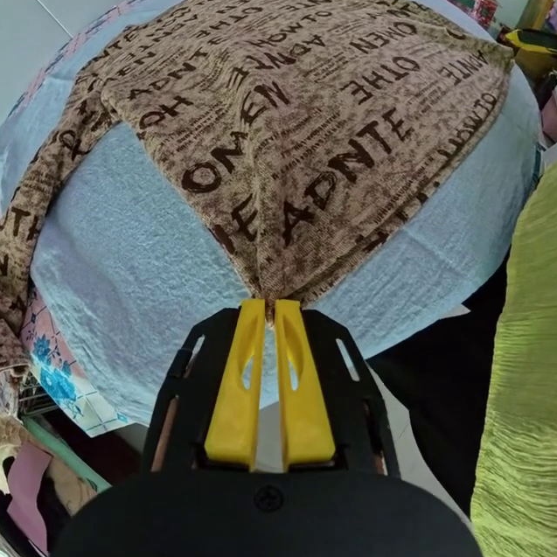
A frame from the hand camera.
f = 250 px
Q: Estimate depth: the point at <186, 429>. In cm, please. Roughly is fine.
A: 6
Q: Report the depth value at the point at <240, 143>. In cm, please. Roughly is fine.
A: 26
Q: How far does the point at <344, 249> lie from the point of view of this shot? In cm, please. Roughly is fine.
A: 24
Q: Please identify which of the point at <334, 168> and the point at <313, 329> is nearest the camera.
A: point at <313, 329>
